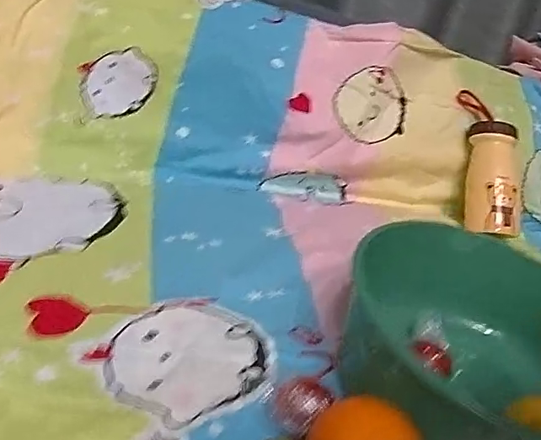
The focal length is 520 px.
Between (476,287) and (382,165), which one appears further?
(382,165)

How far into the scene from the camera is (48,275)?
1.111ft

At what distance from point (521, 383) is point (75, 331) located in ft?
1.042

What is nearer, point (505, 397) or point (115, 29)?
point (505, 397)

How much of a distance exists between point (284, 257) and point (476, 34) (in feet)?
3.156

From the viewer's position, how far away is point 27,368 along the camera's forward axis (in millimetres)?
260

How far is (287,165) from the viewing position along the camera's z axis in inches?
22.70

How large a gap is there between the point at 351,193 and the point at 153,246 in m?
0.289

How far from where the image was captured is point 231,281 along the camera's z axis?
0.381 metres

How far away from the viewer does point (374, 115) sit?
0.577m

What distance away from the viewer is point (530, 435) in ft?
0.629

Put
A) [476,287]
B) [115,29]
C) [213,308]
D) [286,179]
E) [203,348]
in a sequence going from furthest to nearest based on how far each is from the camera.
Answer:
[286,179], [115,29], [476,287], [213,308], [203,348]

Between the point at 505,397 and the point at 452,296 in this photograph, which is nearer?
the point at 505,397

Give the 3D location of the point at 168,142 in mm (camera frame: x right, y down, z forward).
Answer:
(-108, -86, 544)

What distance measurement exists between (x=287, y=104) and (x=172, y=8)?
16.9cm

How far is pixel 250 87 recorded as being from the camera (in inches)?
21.47

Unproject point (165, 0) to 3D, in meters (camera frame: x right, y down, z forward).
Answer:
(-0.117, -0.248, 0.532)

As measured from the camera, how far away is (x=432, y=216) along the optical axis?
62.1 cm

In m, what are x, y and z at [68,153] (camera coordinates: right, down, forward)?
(-0.208, -0.076, 0.508)

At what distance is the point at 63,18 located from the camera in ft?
1.602

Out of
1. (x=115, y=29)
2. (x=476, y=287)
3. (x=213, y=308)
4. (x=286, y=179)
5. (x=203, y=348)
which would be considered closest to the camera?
(x=203, y=348)

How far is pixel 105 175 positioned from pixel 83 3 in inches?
7.63

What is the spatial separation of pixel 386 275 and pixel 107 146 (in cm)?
32.6
